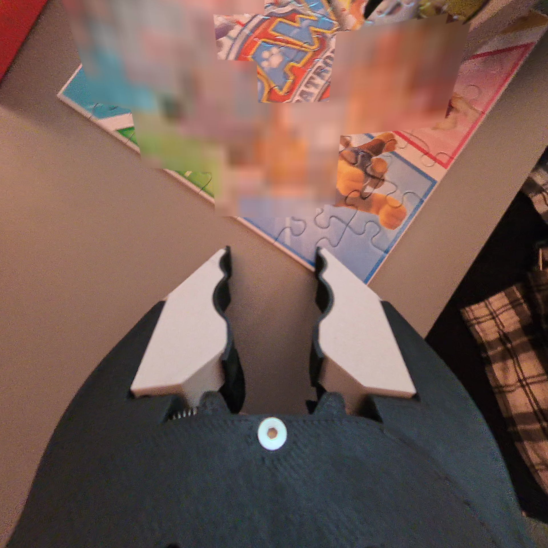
Operator: Depth of the grey table @ (89, 237) from the viewer? In mm, please. Just the number.
Robot: 164
Operator: Please tell me the depth of the jigsaw puzzle @ (350, 234) as seen from the camera. In mm, please. Just the number.
Robot: 155
Operator: Can you tell how far the spot at (38, 321) is from the camera? In mm, please. Just the number.
Robot: 162
Operator: The spot at (250, 406) — depth? In mm, please. Just the number.
Robot: 151
